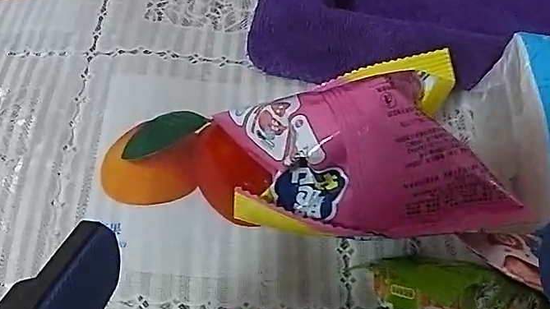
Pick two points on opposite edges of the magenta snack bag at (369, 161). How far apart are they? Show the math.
True span: about 5.3 cm
Edges: (361, 78), (377, 235)
Span in pixels = sqrt((377 - 361)^2 + (235 - 78)^2) = 158 px
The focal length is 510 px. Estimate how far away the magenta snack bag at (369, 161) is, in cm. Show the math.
Depth = focal length * true span / span in pixels = 510 * 5.3 / 158 = 17.1 cm
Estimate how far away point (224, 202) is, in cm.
20.2
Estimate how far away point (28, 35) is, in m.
0.23
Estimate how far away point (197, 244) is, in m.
0.19
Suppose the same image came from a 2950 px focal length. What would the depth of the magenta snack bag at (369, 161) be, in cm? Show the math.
Depth = focal length * true span / span in pixels = 2950 * 5.3 / 158 = 99.0 cm
